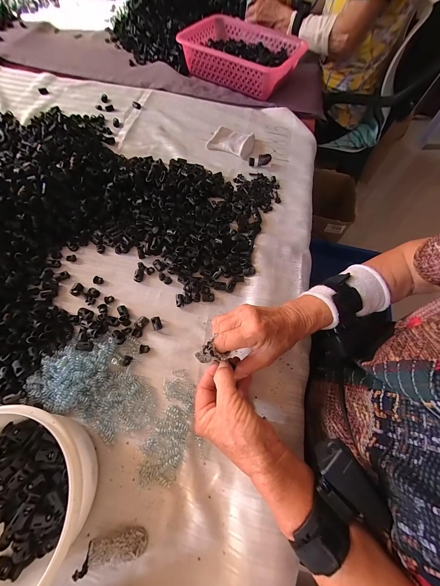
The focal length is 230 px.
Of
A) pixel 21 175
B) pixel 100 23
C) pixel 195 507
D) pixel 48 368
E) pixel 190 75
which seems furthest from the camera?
pixel 100 23

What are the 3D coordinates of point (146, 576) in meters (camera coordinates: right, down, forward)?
(-0.074, 0.286, 0.229)

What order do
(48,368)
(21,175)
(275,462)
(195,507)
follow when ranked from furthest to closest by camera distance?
(21,175), (48,368), (195,507), (275,462)

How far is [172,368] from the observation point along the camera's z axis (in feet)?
1.028

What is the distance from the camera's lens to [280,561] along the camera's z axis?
9.17 inches

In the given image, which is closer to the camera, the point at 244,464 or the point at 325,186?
the point at 244,464

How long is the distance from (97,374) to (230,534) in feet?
0.771

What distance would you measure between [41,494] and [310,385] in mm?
345

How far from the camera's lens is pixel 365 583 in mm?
175

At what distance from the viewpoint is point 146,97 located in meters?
0.561

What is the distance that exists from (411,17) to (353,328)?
540 mm

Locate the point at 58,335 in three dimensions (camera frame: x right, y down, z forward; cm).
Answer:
(-22.3, 5.9, 31.4)

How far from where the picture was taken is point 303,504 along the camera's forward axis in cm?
19.7

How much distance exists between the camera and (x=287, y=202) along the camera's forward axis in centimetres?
43.2

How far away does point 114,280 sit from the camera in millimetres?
367

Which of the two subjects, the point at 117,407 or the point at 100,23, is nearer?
the point at 117,407

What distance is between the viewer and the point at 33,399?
10.87 inches

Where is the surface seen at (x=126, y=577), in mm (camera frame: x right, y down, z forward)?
(-94, 284, 227)

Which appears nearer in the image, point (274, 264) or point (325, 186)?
point (274, 264)

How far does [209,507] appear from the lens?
10.02 inches

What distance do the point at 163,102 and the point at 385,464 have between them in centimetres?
77.7

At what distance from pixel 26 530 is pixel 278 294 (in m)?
0.384

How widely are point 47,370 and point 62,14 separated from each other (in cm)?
110.9
